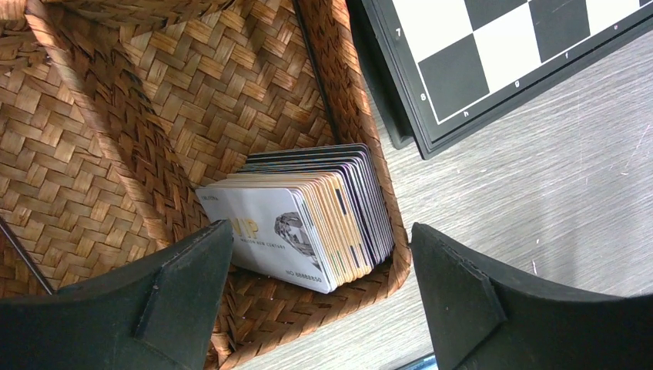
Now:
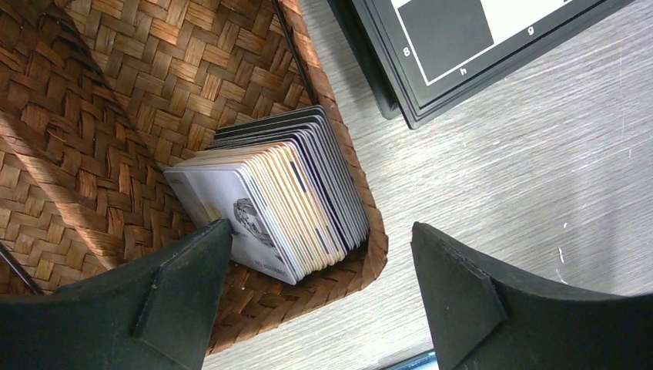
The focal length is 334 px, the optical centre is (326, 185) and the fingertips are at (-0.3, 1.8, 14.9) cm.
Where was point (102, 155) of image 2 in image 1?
[162, 176]
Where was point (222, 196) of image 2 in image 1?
[265, 214]
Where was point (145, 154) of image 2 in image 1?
[183, 175]
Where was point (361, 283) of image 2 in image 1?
[388, 291]
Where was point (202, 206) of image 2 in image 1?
[237, 221]
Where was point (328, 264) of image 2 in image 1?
[357, 276]
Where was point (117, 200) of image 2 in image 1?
[176, 216]
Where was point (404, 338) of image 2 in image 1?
[402, 346]
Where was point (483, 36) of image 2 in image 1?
[481, 87]
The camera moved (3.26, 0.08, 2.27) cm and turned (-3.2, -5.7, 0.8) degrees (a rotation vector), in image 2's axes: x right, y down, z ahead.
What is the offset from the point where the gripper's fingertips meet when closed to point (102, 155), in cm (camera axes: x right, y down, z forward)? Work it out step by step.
In image 1: (162, 176)
Lens distortion: small
With the camera's turn undone = (162, 176) rotated by (3.2, 5.7, -0.8) degrees = (201, 160)
Shift in x = 201 - 102 = 99 px
Pixels from centre = 201 - 326 = -125 px
Depth = (focal length · move right - pixels from centre · move ahead) / shift = (334 · 3.26 - (-125) · 2.27) / 99 = (1088.84 - (-283.75)) / 99 = 1372.59 / 99 = 13.9 cm
Right of the camera ≈ -9.5 cm
Down from the camera ≈ -1.3 cm
From the fingertips = (right, down, depth) - fingertips = (-9.5, -1.3, 13.9) - (-0.3, 1.8, 14.9) = (-9.2, -3.1, -1.0) cm
Would the fingertips close on that exact spot? no
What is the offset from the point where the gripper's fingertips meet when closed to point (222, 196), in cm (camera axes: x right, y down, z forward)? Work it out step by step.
In image 1: (265, 214)
Lens distortion: small
With the camera's turn undone = (265, 214) rotated by (3.2, 5.7, -0.8) degrees = (299, 196)
Shift in x = 299 - 222 = 77 px
Pixels from centre = 299 - 326 = -27 px
Depth = (focal length · move right - pixels from centre · move ahead) / shift = (334 · 3.26 - (-27) · 2.27) / 77 = (1088.84 - (-61.29)) / 77 = 1150.13 / 77 = 14.9 cm
Right of the camera = (x - centre x) · depth / focal length = (222 - 326) · 14.9 / 334 = -4.6 cm
Down from the camera = (y - centre y) · depth / focal length = (196 - 185) · 14.9 / 334 = 0.5 cm
From the fingertips = (right, down, depth) - fingertips = (-4.6, 0.5, 14.9) - (-0.3, 1.8, 14.9) = (-4.3, -1.3, 0.0) cm
Would the fingertips close on that exact spot? maybe
